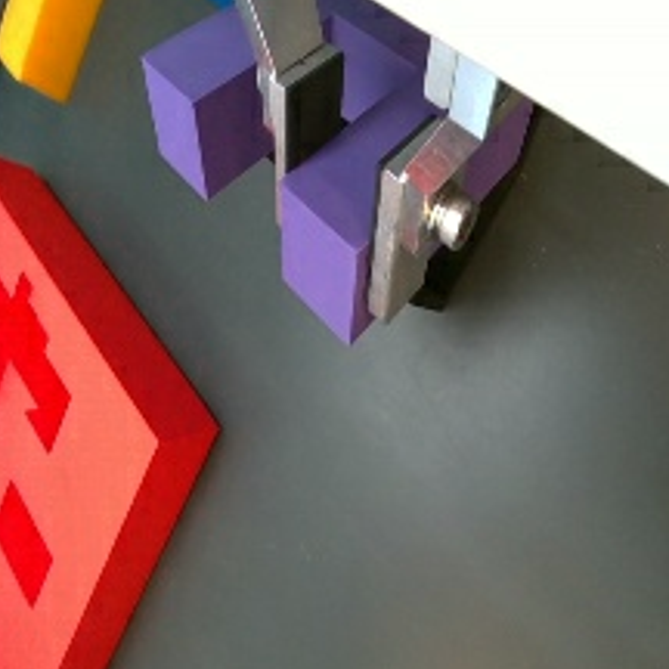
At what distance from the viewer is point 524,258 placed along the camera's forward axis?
0.727 ft

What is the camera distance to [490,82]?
0.099 m

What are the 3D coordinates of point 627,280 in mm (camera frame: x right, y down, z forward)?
(121, -17, 205)

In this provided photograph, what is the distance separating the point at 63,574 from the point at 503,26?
0.306m

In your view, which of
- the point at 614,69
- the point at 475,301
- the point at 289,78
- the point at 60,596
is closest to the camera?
the point at 614,69

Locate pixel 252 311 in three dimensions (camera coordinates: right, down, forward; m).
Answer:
(-0.048, -0.010, 0.283)

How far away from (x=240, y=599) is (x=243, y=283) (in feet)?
0.463

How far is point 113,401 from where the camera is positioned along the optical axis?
0.842 ft

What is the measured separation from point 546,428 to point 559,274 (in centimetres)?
5.1

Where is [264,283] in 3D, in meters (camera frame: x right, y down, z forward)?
(-0.040, -0.022, 0.280)

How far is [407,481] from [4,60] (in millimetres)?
346

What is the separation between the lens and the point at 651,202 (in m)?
0.201

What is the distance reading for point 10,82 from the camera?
0.388 m

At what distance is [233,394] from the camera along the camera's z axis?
0.945ft

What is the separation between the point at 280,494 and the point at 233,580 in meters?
0.054

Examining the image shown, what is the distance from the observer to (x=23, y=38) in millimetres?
320

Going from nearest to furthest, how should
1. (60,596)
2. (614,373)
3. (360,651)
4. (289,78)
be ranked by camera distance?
1. (289,78)
2. (614,373)
3. (360,651)
4. (60,596)

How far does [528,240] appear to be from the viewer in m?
0.221

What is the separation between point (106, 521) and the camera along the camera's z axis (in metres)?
0.258

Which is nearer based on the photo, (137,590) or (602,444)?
(602,444)

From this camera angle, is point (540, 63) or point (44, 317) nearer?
point (540, 63)

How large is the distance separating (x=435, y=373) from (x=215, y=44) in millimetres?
145

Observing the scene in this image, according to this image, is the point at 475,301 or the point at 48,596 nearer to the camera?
the point at 475,301
